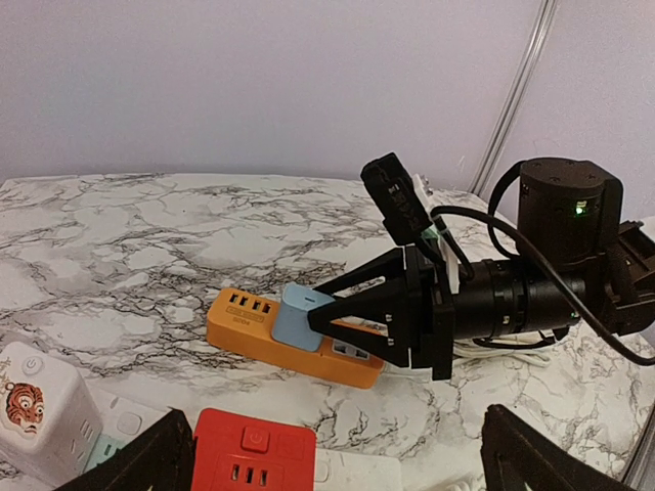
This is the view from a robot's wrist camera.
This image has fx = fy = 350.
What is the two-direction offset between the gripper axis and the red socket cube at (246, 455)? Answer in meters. 0.041 m left / 0.054 m down
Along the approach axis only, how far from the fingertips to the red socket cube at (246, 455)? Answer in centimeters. 2.3 cm
